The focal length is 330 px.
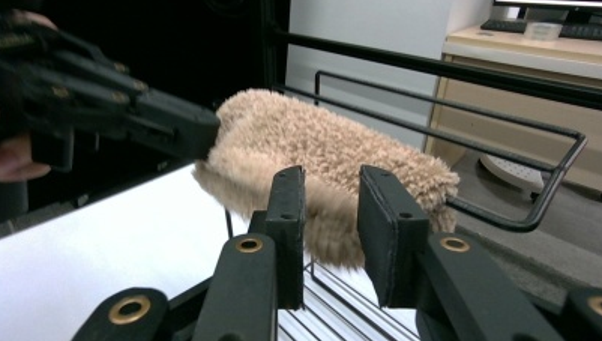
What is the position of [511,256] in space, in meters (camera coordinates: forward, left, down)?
(1.258, -0.819, 0.333)

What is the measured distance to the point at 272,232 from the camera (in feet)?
0.240

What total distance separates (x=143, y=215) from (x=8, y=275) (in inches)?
6.86

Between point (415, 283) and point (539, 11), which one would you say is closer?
point (415, 283)

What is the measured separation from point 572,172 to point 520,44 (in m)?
0.478

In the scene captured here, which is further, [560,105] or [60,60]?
[560,105]

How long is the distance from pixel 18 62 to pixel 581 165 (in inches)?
56.42

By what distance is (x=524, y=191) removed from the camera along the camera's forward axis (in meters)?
1.605

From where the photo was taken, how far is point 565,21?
4.405ft

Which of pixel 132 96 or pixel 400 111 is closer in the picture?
pixel 132 96

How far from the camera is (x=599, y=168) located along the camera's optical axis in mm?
1059

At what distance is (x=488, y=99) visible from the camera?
4.009 ft

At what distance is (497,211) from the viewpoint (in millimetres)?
1486

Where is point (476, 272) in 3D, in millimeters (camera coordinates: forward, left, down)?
(58, -32, 18)

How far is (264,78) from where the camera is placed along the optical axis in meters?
1.555

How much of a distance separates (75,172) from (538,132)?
188.4 centimetres

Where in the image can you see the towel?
(323, 150)

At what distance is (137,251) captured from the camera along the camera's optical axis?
0.457 m
